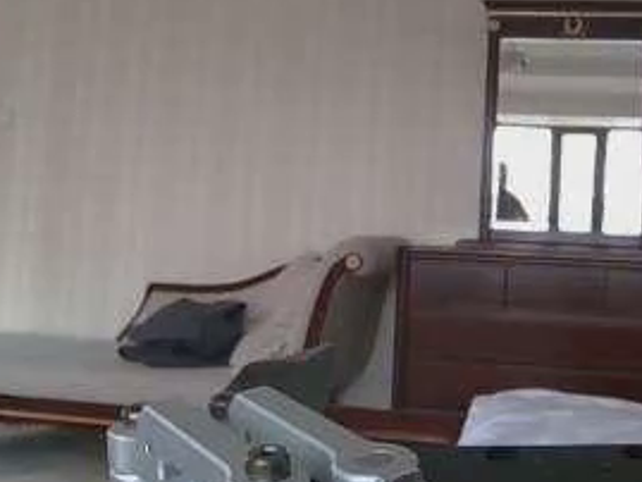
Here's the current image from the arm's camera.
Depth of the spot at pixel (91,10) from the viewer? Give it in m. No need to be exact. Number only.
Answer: 4.39
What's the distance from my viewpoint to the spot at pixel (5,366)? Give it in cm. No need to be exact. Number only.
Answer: 367
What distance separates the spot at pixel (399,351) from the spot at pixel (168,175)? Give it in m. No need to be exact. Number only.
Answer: 1.42
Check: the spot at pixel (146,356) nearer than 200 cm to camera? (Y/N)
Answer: N
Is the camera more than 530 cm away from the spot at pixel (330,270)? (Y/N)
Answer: N
